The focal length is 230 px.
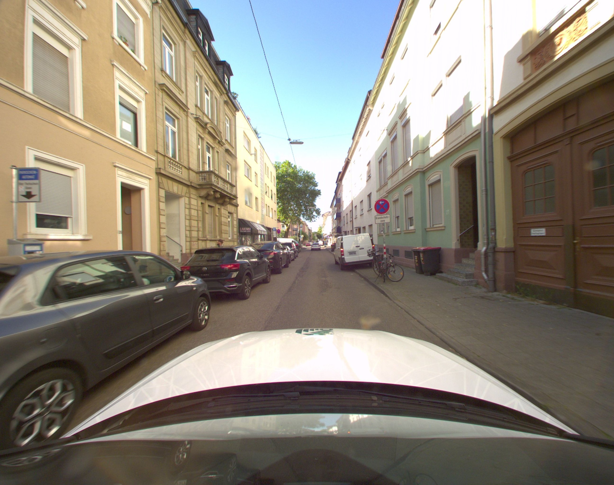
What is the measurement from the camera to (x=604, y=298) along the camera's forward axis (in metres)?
3.93

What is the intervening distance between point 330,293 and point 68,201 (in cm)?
791

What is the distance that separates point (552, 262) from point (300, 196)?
4900 cm

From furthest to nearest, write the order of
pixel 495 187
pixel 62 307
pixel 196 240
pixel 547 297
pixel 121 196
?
pixel 196 240 → pixel 121 196 → pixel 495 187 → pixel 547 297 → pixel 62 307

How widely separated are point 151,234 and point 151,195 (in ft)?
5.23

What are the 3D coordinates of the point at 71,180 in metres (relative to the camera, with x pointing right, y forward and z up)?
(-6.87, 6.60, 1.72)

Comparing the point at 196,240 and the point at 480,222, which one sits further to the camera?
the point at 196,240

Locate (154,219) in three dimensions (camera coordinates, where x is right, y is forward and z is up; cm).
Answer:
(-658, 962, 91)

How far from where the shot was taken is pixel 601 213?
3.95 meters

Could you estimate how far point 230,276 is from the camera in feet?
19.5

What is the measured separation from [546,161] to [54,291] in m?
8.09

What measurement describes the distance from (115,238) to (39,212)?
2.13 meters

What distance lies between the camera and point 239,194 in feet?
65.6

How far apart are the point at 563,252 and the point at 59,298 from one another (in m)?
7.72

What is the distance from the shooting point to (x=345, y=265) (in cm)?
1261

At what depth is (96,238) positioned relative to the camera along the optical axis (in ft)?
23.3

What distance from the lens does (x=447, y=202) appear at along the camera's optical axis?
834cm

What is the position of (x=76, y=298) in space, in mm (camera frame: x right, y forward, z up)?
(-2246, 2195, -546)

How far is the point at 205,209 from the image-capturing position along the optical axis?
45.0 feet

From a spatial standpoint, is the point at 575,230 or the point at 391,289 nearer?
the point at 575,230

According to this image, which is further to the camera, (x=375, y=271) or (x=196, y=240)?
(x=196, y=240)

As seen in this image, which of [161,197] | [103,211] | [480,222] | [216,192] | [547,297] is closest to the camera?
[547,297]

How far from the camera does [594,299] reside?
4058 millimetres
